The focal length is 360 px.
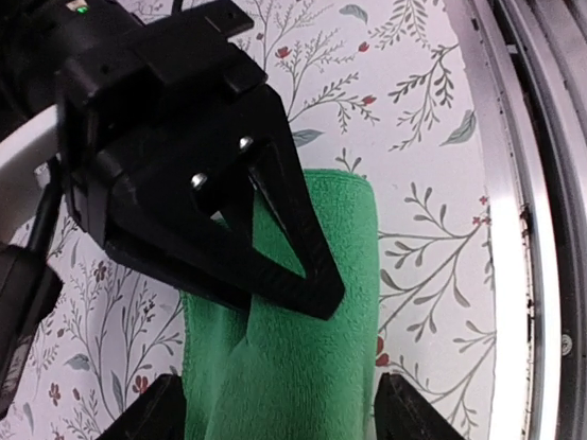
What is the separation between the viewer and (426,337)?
5.69 inches

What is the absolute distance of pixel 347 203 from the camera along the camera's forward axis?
0.454 feet

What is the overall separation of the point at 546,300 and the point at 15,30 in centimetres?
25.0

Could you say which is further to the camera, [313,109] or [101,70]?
[313,109]

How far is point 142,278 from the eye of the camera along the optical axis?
21.0 cm

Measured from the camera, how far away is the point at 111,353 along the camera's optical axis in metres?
0.200

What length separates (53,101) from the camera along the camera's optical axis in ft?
0.309

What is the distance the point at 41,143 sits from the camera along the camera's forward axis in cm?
8.4

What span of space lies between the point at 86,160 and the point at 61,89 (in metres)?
0.024

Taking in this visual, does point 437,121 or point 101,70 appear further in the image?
point 437,121

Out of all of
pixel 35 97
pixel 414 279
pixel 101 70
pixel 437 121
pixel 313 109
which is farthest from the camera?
pixel 313 109

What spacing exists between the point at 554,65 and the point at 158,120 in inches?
8.23

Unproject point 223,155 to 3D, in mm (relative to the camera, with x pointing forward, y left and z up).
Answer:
(104, 21, 19)

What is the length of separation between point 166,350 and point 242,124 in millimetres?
141

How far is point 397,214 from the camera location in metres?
0.168

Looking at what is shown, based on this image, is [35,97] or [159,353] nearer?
[35,97]

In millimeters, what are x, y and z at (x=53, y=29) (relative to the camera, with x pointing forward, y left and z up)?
(91, 80, 64)

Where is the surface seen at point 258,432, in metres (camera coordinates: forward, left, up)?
(0.104, 0.011, -0.069)

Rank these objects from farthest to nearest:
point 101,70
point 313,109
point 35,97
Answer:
point 313,109, point 35,97, point 101,70

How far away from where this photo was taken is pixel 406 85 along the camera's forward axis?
0.189 metres

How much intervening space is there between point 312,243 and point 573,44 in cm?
20.3

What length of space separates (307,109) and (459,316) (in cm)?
14.1

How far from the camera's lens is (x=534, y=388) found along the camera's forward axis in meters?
0.130
